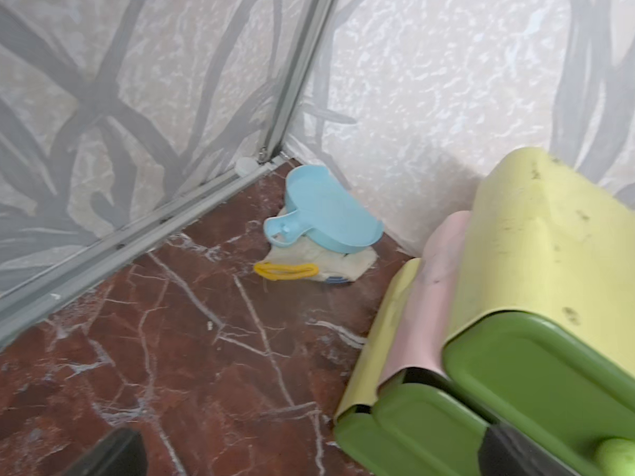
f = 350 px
Operator: How far are the tips of the gripper jaws from the round knob at (624, 459), in metres? Round it. Number only.
Robot: 0.18
Operator: Teleop check — nudging the hand 0.18 meters forward, would it still be short of the drawer at (522, 370)?
Robot: no
Operator: Lateral offset, tool tip to the drawer at (522, 370), in metres? Round it. Number only. Positive means right.
Robot: 0.11
